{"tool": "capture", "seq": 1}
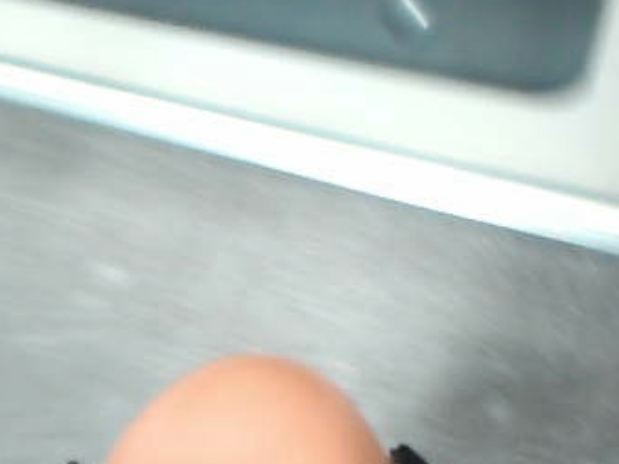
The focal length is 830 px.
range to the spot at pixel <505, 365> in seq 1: 23.7 cm
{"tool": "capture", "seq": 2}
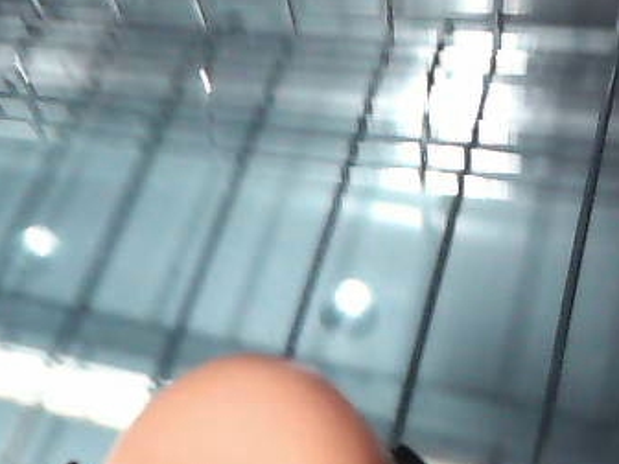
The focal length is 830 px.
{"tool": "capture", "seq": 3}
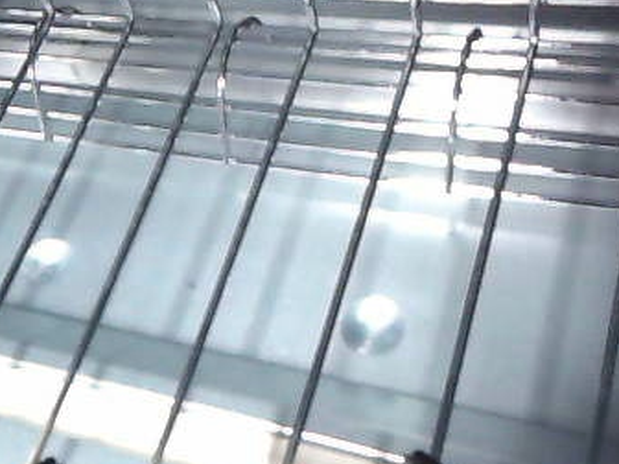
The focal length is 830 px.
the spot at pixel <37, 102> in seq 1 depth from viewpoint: 27.6 cm
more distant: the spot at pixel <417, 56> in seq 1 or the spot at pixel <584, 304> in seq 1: The spot at pixel <584, 304> in seq 1
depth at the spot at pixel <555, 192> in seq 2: 23.2 cm
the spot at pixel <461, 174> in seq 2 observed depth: 23.4 cm
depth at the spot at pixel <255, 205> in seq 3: 22.6 cm
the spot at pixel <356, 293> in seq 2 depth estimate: 22.2 cm
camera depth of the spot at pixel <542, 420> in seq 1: 23.0 cm
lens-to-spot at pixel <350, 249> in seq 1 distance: 26.0 cm
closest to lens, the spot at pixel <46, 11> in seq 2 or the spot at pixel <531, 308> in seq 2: The spot at pixel <531, 308> in seq 2
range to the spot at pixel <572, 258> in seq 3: 21.7 cm
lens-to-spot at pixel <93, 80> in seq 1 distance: 25.8 cm
